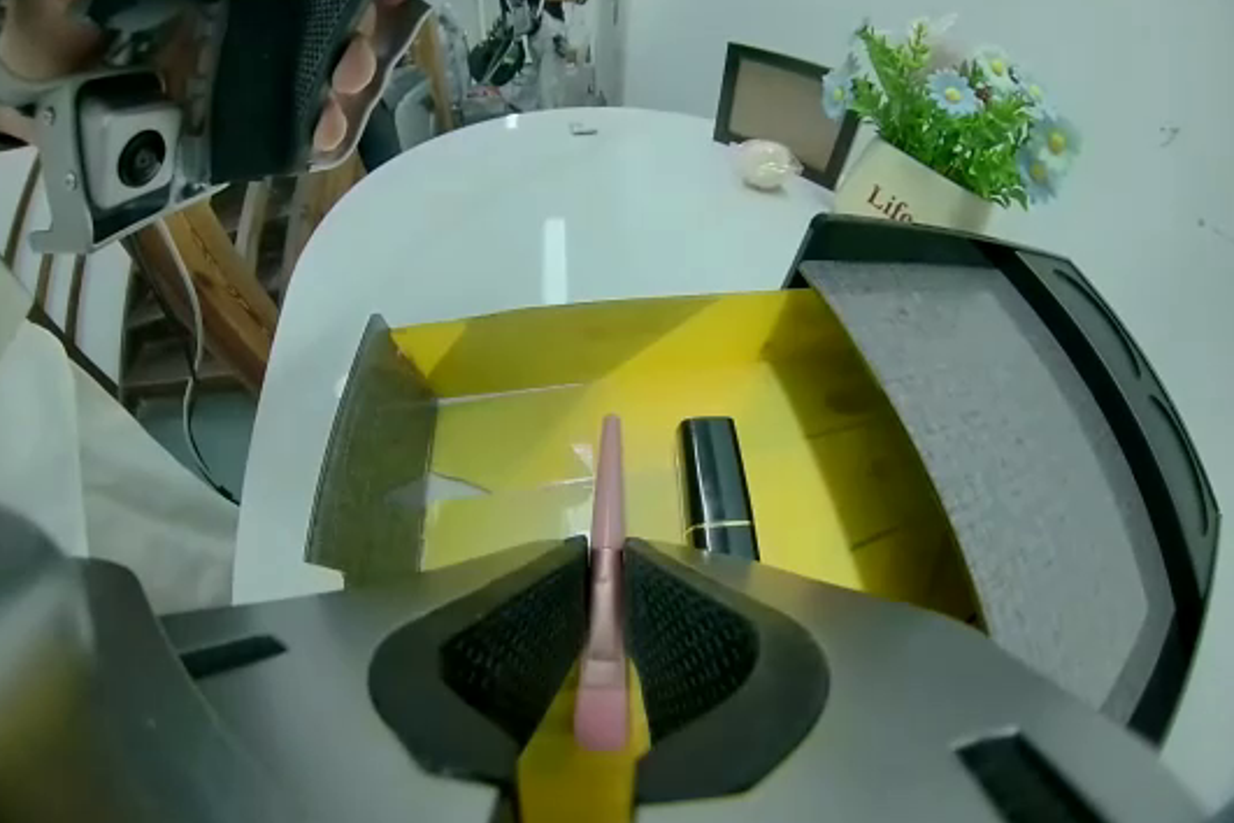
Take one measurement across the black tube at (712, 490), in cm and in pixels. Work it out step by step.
True size ≈ 2.1 cm
Edge pixels: (681, 495), (746, 485)
Size in pixels = sqrt((746 - 681)^2 + (495 - 485)^2) = 66 px
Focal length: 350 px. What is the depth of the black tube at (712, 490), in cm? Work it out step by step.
Distance = focal length * true size / size in pixels = 350 * 2.1 / 66 = 11.1 cm
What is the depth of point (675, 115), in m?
0.428
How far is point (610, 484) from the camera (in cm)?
12.0
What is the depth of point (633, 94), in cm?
168.5
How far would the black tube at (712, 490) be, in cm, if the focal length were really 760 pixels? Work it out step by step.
Distance = focal length * true size / size in pixels = 760 * 2.1 / 66 = 24.2 cm
